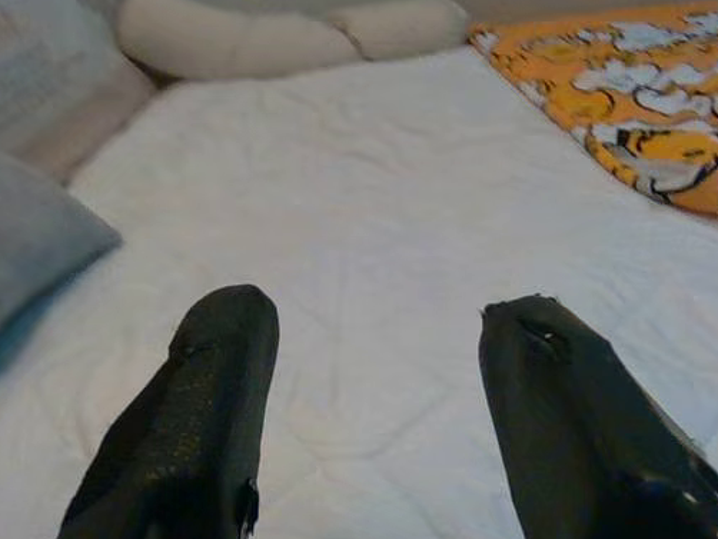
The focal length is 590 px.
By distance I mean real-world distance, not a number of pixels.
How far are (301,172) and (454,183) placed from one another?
206 mm

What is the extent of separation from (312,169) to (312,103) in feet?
0.936

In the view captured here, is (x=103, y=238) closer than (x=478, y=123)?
Yes

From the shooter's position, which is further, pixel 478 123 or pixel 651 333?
pixel 478 123

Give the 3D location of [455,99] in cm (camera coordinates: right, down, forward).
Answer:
(15.5, -27.4, 95.7)

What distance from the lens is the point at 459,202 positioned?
0.661 meters

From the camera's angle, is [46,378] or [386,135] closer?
[46,378]

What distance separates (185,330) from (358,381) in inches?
13.99

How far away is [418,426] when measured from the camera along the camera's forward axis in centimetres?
39.4

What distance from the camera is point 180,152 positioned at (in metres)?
0.893

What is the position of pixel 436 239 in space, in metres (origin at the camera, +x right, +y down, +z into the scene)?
(0.078, -0.029, 0.596)

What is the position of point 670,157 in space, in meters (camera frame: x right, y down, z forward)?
(0.340, -0.122, 0.658)

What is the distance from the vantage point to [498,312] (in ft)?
0.318

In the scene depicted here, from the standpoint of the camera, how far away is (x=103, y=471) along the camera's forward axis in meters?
0.063

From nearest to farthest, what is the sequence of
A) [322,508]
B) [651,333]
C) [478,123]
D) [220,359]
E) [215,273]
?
[220,359]
[322,508]
[651,333]
[215,273]
[478,123]

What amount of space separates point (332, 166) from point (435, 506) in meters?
0.524

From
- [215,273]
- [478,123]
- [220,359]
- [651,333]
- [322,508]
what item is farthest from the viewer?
[478,123]

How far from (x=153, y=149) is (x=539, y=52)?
0.712 meters

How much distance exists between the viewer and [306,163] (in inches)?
31.71

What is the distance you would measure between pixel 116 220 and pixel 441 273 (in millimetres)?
413

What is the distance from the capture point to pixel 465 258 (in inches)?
22.11

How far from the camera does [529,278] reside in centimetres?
52.3

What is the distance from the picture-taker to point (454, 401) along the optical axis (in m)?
0.409
